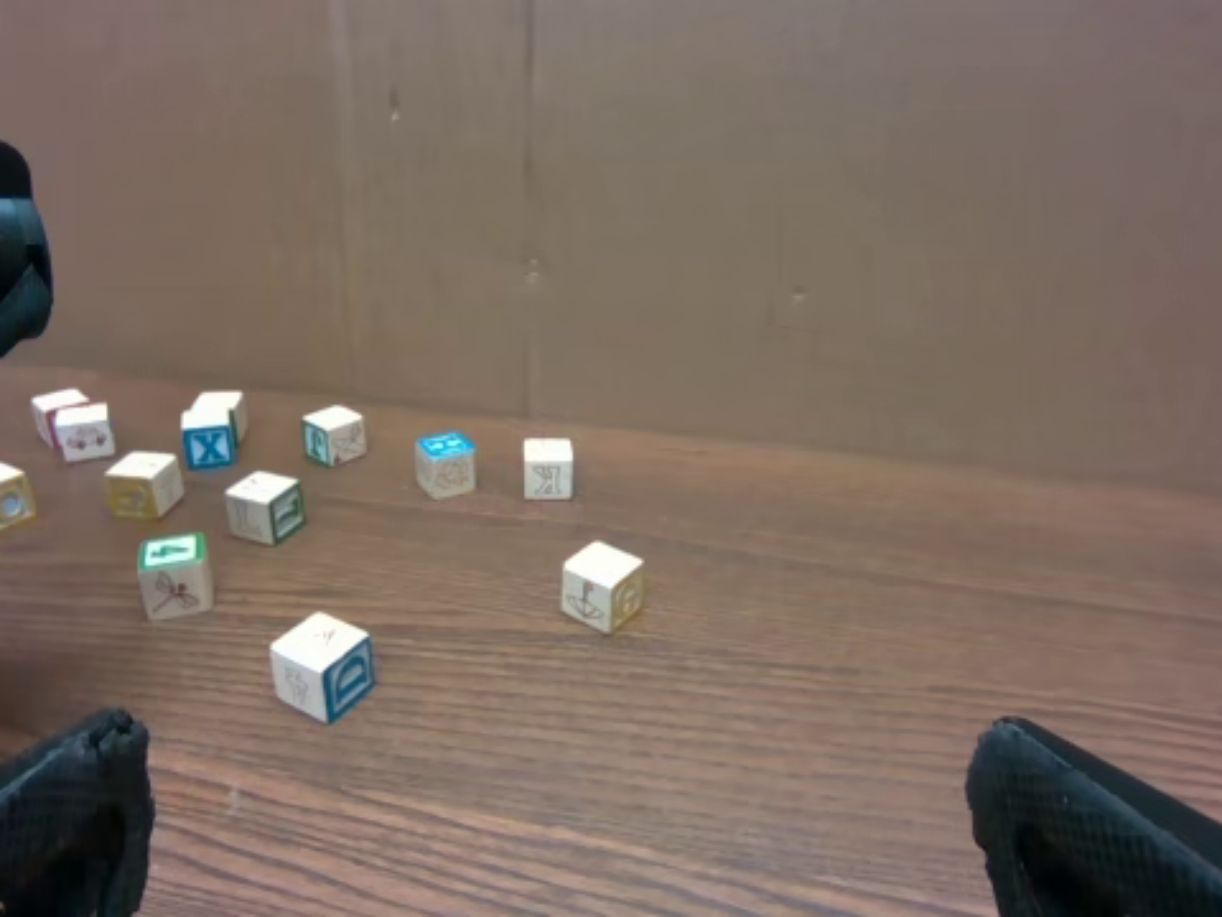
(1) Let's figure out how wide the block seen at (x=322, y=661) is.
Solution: 44 millimeters
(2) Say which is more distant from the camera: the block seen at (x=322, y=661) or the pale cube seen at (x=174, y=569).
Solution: the pale cube
